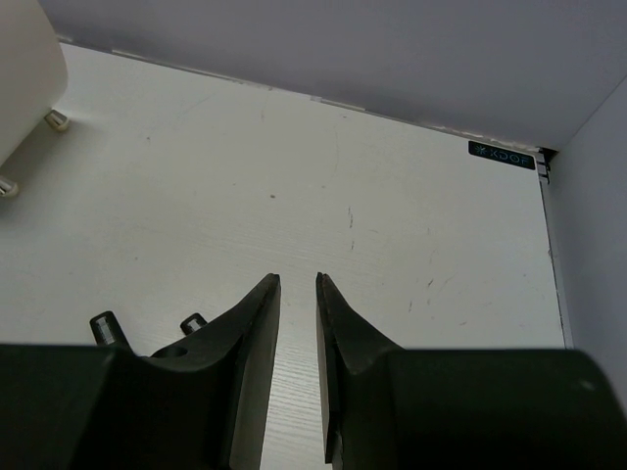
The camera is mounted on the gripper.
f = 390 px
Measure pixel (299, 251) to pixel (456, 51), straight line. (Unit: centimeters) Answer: 38cm
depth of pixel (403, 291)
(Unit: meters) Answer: 0.47m
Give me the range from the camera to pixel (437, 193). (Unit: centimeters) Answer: 56cm
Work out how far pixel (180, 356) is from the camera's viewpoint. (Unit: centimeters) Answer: 7cm
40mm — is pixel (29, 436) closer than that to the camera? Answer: yes
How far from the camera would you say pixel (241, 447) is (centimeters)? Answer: 7cm
